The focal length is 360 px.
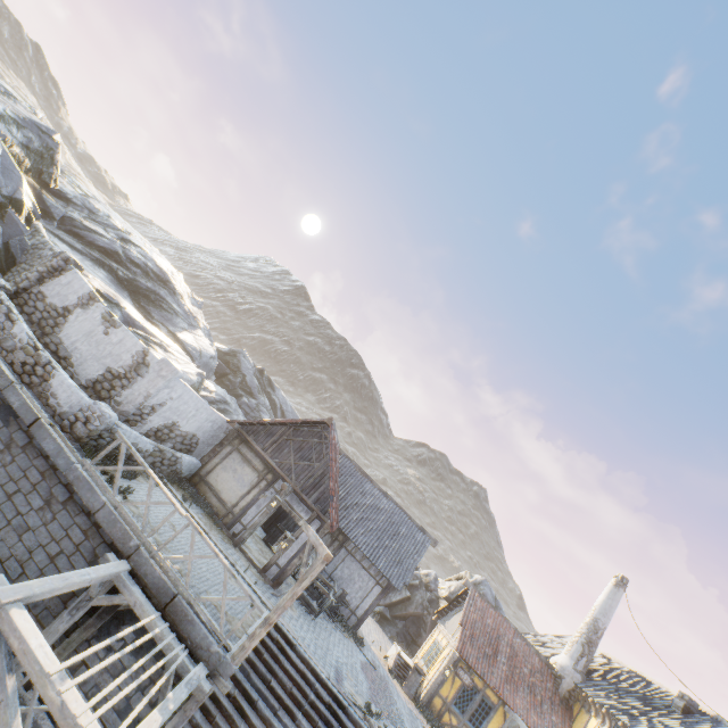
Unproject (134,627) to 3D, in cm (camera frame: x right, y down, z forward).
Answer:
(-431, 496, 685)

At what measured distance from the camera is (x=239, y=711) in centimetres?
941

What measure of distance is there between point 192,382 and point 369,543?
473 inches

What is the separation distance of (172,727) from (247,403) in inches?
992

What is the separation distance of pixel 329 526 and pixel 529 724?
13.8 meters

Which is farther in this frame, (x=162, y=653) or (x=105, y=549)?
(x=105, y=549)

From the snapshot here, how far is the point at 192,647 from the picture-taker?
8.00 meters

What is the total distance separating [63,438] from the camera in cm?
973

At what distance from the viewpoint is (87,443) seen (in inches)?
402

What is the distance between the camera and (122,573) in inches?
311

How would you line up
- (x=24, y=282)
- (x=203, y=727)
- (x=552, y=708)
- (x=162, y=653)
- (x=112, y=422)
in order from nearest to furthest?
(x=162, y=653) → (x=203, y=727) → (x=112, y=422) → (x=24, y=282) → (x=552, y=708)

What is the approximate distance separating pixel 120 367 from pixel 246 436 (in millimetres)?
5569

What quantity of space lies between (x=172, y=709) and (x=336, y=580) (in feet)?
43.8

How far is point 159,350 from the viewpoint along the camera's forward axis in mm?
17781

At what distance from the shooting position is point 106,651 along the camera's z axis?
7926mm

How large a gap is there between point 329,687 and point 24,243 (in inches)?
761

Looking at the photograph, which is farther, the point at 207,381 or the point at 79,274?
the point at 207,381

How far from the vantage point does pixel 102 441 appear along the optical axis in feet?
35.2

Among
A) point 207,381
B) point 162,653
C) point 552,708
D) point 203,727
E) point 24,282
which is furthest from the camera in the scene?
point 207,381

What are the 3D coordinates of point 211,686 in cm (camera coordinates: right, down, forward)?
(-309, 652, 736)

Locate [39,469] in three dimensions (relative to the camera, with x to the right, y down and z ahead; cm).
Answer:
(-839, 272, 941)

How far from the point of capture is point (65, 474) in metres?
9.25

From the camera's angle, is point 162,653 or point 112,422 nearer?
point 162,653
